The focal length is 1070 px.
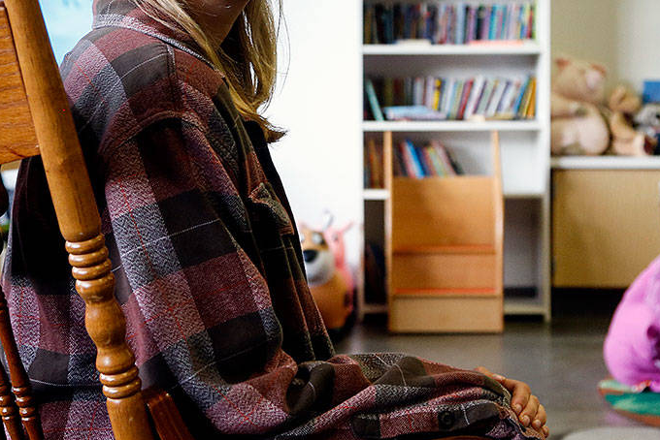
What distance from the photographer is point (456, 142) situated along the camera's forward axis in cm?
522

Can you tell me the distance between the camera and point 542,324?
4848mm

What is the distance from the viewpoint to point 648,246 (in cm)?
508

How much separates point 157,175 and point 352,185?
4284 mm

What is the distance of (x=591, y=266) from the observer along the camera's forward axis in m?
5.11

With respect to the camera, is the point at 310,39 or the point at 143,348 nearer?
the point at 143,348

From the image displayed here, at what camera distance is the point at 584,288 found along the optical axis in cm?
547

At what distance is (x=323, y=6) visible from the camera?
5.09 metres

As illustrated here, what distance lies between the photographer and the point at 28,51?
0.74 m

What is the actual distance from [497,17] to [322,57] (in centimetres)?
86

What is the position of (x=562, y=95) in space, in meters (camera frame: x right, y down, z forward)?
(1.18, -0.63, 5.34)

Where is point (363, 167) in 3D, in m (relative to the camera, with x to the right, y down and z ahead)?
(0.16, -0.25, 4.99)

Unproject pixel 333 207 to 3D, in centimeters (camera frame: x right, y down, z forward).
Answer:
(2, -6, 513)

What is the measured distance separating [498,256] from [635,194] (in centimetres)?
89

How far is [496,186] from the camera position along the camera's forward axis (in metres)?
4.77

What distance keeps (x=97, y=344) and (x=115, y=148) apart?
152 millimetres

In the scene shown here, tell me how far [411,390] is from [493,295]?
3801 mm

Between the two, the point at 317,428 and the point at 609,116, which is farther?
the point at 609,116

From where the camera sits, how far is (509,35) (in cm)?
505

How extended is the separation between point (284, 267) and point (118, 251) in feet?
0.55

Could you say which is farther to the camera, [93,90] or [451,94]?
[451,94]
